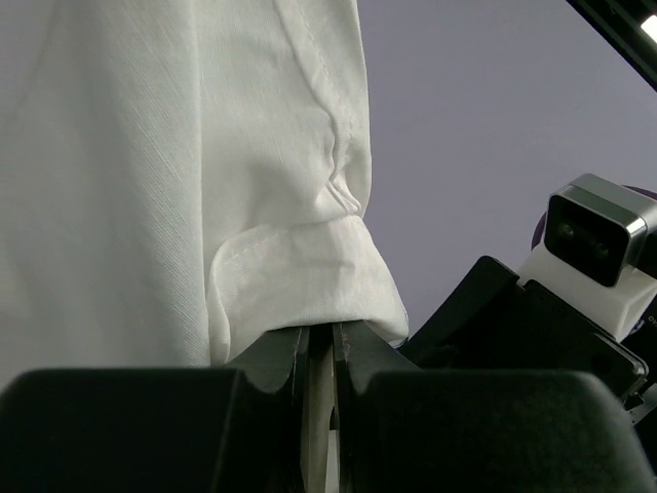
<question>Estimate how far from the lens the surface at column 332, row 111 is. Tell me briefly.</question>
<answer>Looks like 11.9 cm.</answer>
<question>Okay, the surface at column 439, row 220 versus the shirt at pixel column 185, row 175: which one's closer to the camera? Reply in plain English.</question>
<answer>The shirt at pixel column 185, row 175, by the look of it.</answer>
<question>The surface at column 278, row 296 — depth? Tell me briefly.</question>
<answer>About 10.7 cm.</answer>
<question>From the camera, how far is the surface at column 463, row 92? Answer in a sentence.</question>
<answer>It's 69.9 cm away.</answer>
